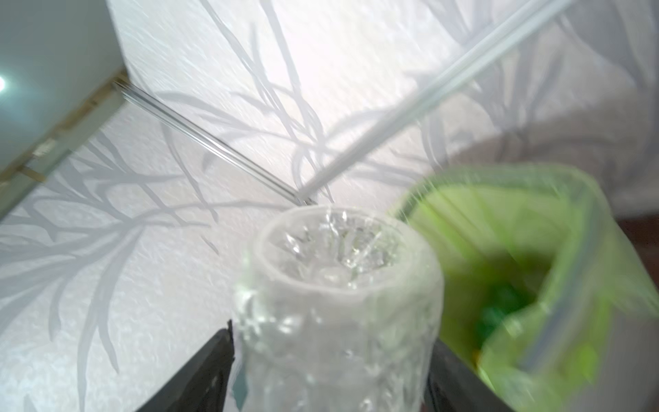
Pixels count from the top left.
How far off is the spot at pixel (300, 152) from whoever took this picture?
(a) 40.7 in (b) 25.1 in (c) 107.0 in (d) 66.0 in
b

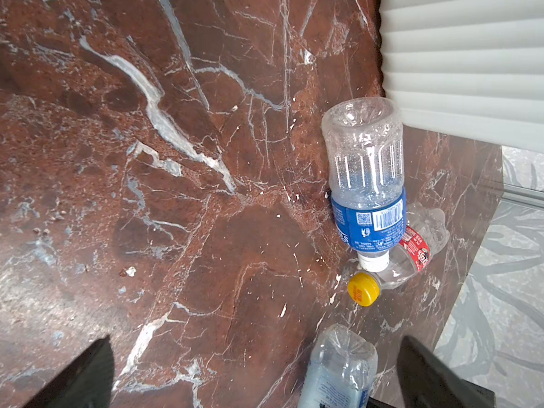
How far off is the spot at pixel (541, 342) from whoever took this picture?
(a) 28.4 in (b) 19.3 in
a

